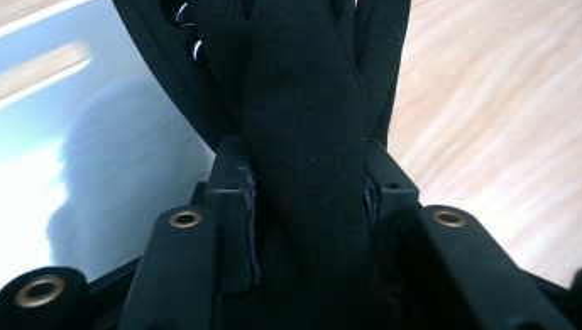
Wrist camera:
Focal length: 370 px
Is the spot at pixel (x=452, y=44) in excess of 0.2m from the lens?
yes

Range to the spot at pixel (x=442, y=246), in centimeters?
I'd say 6.9cm.

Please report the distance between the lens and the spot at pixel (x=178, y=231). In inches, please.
The spot at pixel (x=178, y=231) sits about 2.8in away.

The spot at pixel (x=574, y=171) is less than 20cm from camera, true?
no

